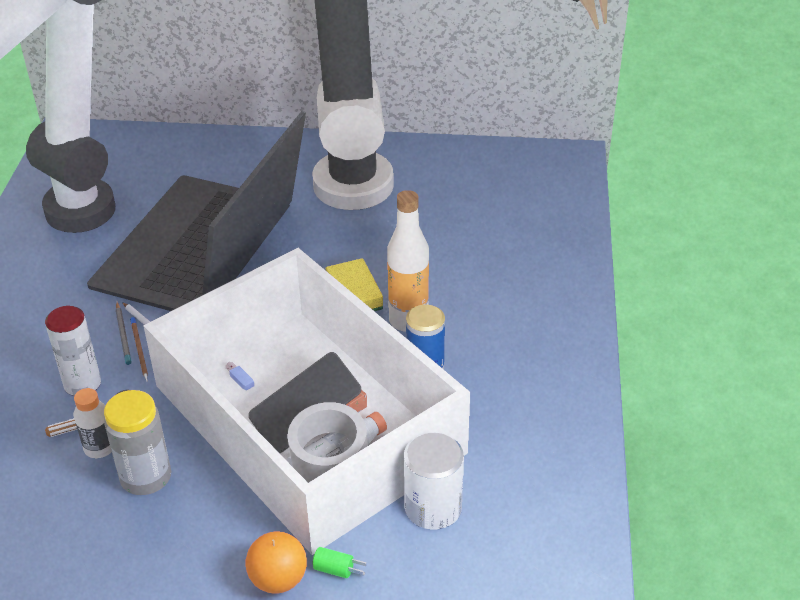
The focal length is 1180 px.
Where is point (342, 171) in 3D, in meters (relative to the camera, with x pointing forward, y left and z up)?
(1.980, 0.096, 0.215)

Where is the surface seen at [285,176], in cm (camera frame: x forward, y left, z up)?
(190.6, 18.5, 19.9)

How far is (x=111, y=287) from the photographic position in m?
1.841

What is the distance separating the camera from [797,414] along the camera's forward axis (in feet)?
8.684

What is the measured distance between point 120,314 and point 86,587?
0.485 metres

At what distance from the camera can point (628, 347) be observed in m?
2.812

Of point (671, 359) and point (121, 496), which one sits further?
point (671, 359)

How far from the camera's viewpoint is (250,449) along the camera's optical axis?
148.7 centimetres

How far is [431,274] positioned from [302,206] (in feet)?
0.921

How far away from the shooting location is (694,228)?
3.143 metres

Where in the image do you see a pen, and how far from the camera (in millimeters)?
(139,348), 1746 millimeters

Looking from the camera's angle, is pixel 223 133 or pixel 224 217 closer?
pixel 224 217

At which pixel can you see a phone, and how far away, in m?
[302,396], 1.609 m

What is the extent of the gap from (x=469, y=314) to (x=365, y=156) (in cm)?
33.3

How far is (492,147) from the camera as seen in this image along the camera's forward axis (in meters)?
2.131

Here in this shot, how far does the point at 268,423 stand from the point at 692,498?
120.7cm

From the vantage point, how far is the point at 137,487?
153.4cm

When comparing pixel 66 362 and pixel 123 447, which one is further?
pixel 66 362

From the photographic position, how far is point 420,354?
157.0 centimetres
